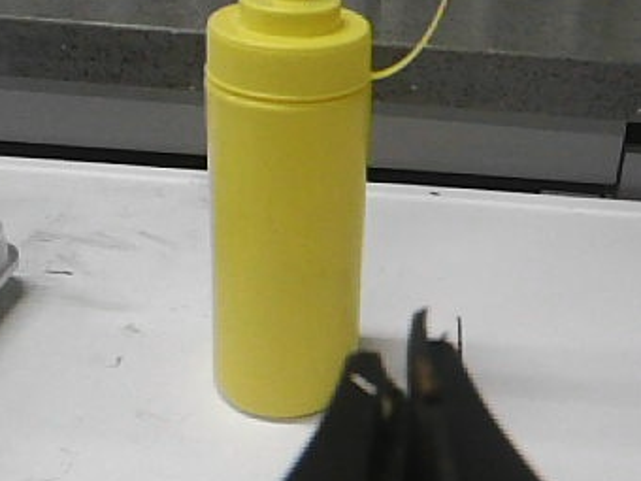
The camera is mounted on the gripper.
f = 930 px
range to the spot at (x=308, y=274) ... 36.5 cm
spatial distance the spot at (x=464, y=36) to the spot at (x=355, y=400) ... 50.1 cm
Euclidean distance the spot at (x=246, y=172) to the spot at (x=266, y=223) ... 2.2 cm
